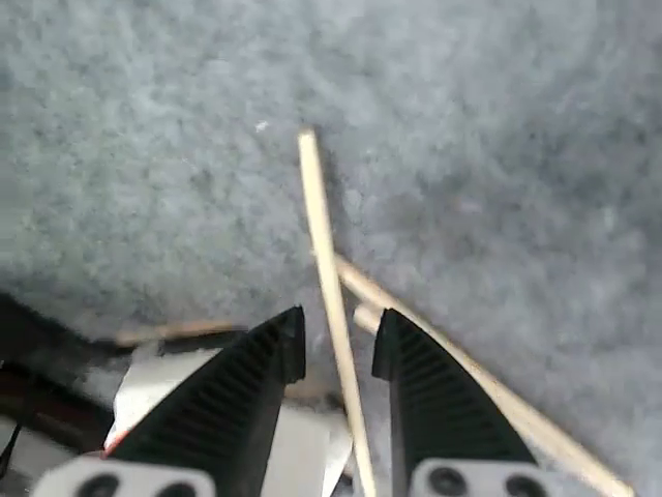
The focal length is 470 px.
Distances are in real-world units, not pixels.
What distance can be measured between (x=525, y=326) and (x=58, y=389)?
20.4cm

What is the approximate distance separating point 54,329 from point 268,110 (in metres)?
0.14

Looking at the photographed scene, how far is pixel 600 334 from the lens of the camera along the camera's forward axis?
0.17m

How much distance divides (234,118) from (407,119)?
4.8 cm

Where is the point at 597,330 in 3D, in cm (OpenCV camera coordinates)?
(9.4, 3.0, 16.4)

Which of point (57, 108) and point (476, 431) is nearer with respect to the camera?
point (476, 431)

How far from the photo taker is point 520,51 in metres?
0.12

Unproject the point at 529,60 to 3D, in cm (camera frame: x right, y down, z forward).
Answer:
(5.0, -4.5, 11.7)

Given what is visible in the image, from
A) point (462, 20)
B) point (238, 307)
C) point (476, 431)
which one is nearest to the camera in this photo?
point (476, 431)

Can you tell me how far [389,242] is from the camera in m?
0.15

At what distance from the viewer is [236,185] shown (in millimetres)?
145

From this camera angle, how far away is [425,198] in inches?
5.56

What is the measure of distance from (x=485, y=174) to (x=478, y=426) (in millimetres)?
73

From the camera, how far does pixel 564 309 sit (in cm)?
16.0

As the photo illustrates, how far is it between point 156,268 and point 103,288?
0.083 feet

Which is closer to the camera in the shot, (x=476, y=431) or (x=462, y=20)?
(x=476, y=431)

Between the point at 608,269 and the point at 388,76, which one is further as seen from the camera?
the point at 608,269

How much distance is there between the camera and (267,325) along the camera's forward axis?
12.1cm

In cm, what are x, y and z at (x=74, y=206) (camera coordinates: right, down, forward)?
(-8.2, -1.2, 15.5)

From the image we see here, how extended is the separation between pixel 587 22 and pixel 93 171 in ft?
0.46

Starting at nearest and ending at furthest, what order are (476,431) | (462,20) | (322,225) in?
(476,431) → (462,20) → (322,225)

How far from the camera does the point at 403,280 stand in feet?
0.53

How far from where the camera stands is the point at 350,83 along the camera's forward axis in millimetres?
124
